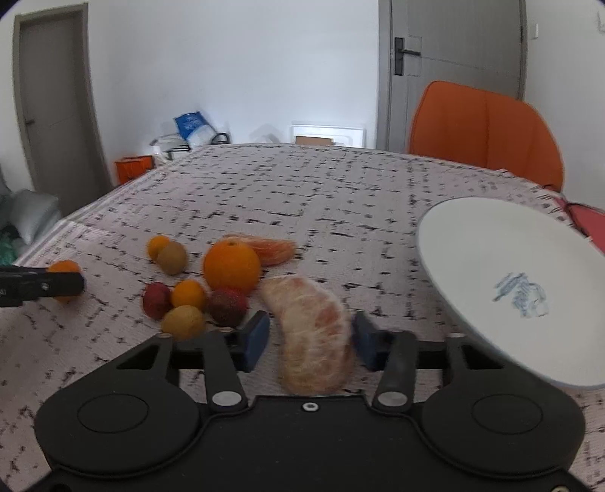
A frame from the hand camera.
From where this photo was taken, how far away is the spot at pixel x=241, y=105 in meters?
Answer:
1.66 m
Estimate how far from the lens the spot at pixel x=190, y=373 is. Measure in meters.
Answer:
0.13 m
The spot at pixel x=241, y=105 and the spot at pixel x=190, y=373: distance in meters?
Answer:
1.89 m
What's the straight distance from the spot at pixel x=362, y=71 over to the spot at pixel x=180, y=84 in meters?
Answer:
1.31 m
Need depth of the spot at pixel x=180, y=84 from the camera. Measure in meters.
Answer:
1.65 m
the depth at the spot at pixel x=384, y=70 in meters?
Answer:
1.30 m
